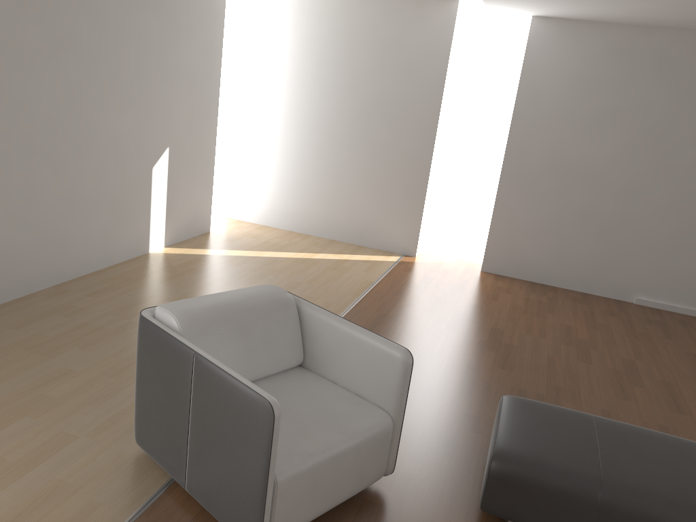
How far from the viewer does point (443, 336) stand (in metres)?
4.43

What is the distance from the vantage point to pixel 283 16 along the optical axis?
6347mm

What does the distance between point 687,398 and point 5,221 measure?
15.0 feet

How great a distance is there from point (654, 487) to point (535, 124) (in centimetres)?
417

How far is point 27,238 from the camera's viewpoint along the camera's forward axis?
4.06 metres

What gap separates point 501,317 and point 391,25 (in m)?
3.12

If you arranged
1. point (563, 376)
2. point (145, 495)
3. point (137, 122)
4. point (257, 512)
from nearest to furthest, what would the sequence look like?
point (257, 512) < point (145, 495) < point (563, 376) < point (137, 122)

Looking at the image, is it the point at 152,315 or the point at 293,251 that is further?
the point at 293,251

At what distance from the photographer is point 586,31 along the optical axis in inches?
217

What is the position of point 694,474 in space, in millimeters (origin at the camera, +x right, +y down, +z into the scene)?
(1402, 863, 2435)

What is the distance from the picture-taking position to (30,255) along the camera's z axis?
4.12 meters

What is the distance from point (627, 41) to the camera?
17.8ft

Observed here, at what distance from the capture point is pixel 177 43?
17.0 feet

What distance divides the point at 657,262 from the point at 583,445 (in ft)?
12.6

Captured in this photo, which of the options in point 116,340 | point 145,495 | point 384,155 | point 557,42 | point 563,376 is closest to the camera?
point 145,495

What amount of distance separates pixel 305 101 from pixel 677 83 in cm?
357

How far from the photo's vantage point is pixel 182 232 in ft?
19.3

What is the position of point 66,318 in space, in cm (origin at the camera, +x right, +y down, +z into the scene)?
(-181, 37, 389)

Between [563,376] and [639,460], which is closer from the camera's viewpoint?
[639,460]

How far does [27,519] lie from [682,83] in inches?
228

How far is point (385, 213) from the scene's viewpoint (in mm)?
6487

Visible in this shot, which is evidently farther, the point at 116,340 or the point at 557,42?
the point at 557,42

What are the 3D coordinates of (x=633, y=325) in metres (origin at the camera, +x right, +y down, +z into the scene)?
(2.48, 0.56, 5.24)
